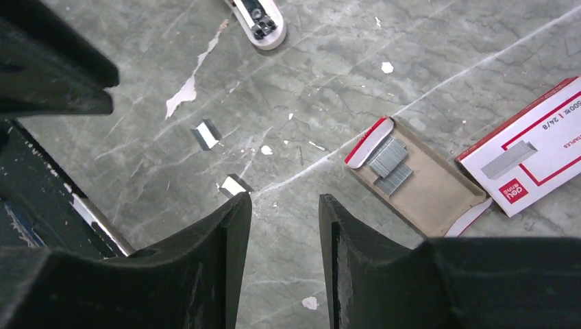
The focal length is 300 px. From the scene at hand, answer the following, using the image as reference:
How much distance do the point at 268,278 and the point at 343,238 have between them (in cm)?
13.7

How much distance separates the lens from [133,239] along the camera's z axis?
24.2 cm

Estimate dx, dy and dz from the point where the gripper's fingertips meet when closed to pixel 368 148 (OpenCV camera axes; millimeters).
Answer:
(50, -28, 33)

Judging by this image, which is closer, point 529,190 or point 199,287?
point 199,287

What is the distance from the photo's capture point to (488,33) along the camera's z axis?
0.550ft

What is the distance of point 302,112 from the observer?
7.86 inches

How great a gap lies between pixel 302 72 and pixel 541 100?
135 mm

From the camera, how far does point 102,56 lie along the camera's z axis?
14.7cm

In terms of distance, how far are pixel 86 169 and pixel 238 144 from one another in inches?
5.91

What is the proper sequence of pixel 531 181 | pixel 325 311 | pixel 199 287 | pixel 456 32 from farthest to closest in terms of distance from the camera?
1. pixel 325 311
2. pixel 456 32
3. pixel 531 181
4. pixel 199 287

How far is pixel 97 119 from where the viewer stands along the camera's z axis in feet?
0.834

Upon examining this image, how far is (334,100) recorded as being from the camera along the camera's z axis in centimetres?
19.3

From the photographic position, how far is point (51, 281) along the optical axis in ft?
0.111

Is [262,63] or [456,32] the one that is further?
[262,63]

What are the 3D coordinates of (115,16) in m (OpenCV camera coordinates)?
(-0.153, -0.124, 0.249)

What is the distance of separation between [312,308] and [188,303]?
0.492ft

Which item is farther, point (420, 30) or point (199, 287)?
point (420, 30)

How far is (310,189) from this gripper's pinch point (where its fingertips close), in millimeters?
51

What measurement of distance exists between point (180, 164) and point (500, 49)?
22.3 cm

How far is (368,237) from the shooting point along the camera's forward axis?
87mm

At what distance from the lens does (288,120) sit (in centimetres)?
20.3

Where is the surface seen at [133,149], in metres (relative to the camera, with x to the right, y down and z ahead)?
(-0.133, -0.011, 0.242)

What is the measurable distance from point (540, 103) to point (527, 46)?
1.40 inches

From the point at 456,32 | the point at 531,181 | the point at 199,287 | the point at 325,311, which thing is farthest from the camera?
the point at 325,311

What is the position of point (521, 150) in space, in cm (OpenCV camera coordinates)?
(11.6, -0.7, 15.2)

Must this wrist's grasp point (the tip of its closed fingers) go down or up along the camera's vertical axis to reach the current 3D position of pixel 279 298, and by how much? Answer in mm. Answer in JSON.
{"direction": "down", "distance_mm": 74}

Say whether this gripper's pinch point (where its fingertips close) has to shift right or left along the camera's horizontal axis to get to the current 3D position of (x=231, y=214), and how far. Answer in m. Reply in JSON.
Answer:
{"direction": "left", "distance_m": 0.018}
